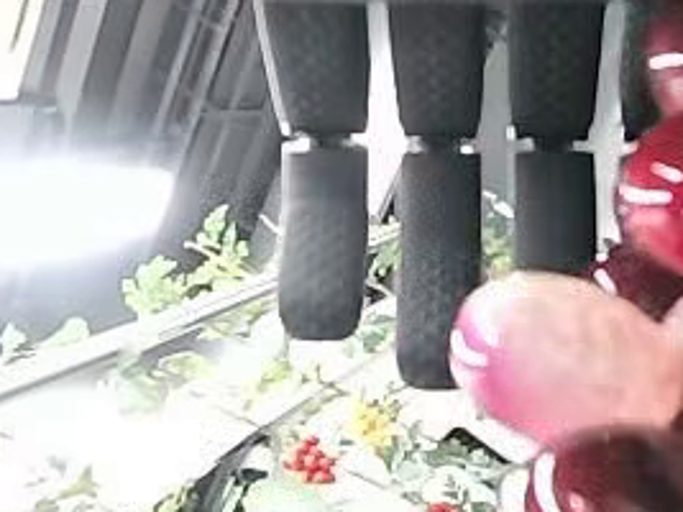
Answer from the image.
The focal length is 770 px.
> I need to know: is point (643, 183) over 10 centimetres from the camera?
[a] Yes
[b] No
b
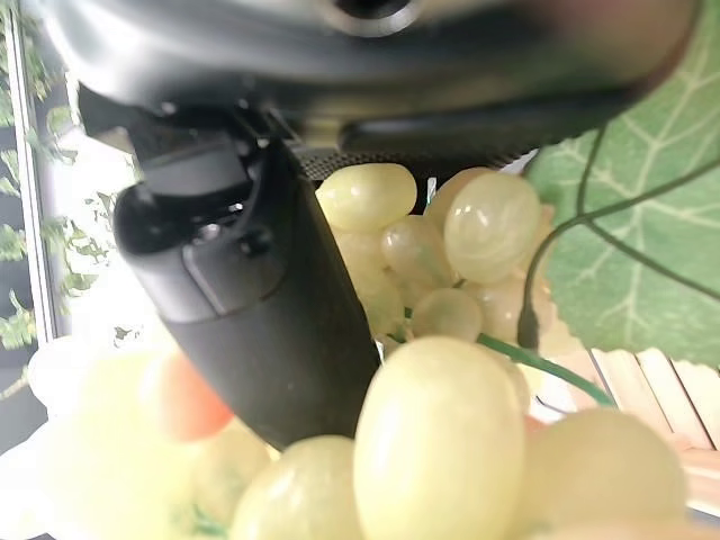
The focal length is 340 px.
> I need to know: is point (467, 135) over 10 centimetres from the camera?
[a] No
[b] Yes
a
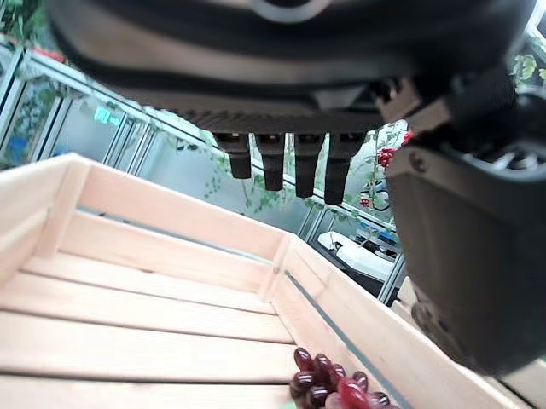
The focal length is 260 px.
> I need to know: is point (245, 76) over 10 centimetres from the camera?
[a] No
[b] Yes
a
